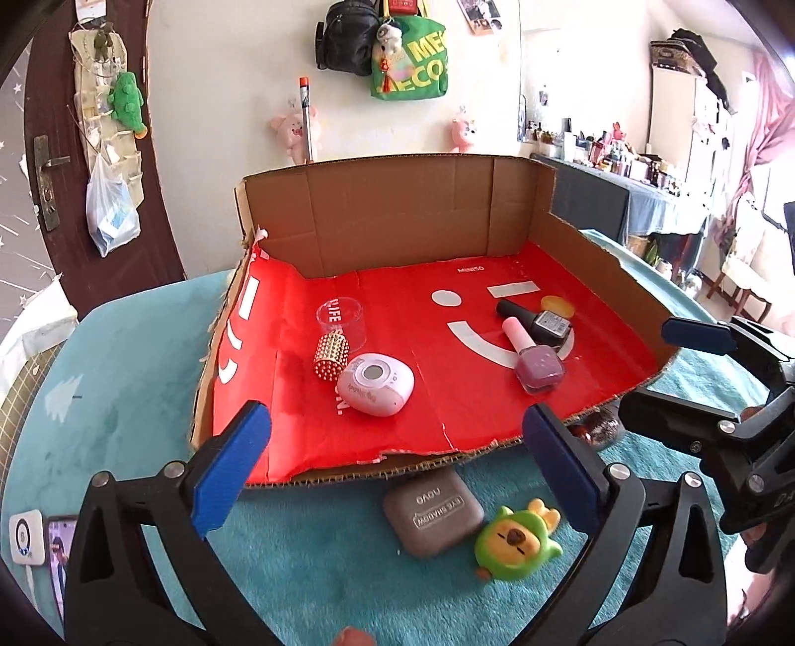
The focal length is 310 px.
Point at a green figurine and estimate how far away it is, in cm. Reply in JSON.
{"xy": [515, 543], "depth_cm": 11.2}
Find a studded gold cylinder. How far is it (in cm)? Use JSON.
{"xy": [332, 346], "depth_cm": 23.5}
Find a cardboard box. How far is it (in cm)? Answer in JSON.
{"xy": [332, 218], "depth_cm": 32.4}
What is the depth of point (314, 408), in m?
0.214
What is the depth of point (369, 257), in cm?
36.2
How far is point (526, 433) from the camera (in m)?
0.104
